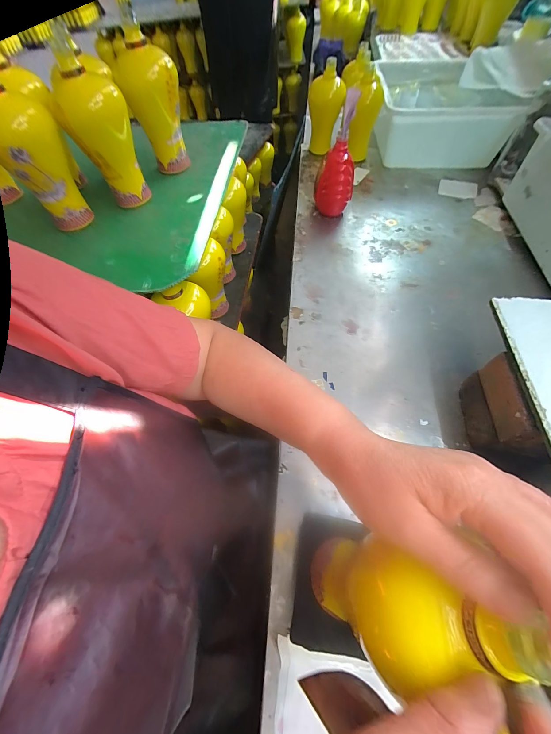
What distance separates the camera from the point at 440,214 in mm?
770

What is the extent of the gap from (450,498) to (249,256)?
78.0 centimetres

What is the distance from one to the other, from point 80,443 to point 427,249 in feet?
2.562

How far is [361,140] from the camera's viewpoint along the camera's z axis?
0.940m

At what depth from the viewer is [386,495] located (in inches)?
6.23

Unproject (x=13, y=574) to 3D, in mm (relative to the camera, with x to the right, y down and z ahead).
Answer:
(-136, 109, 136)

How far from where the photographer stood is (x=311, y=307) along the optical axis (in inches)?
23.21

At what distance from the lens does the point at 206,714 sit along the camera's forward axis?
0.899 ft

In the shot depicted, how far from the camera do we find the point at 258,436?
1.492 feet

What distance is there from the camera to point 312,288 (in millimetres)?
621

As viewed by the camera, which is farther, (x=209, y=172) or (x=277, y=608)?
(x=209, y=172)

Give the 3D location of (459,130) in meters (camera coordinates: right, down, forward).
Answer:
(0.497, -0.639, 0.812)

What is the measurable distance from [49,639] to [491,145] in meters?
1.293

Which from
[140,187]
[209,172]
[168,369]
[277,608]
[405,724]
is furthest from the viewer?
[209,172]

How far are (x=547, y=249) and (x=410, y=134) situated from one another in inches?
20.05

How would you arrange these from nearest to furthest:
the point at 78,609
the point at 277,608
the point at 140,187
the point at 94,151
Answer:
the point at 78,609 → the point at 277,608 → the point at 94,151 → the point at 140,187

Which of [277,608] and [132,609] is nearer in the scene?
[132,609]

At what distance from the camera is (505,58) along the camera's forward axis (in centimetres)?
80.1

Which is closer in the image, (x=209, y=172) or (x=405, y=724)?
(x=405, y=724)

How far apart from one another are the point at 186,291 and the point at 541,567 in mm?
512

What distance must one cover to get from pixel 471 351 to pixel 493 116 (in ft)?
2.279

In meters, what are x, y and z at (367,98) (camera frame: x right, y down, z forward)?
(0.236, -0.691, 0.768)

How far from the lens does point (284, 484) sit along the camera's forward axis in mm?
401
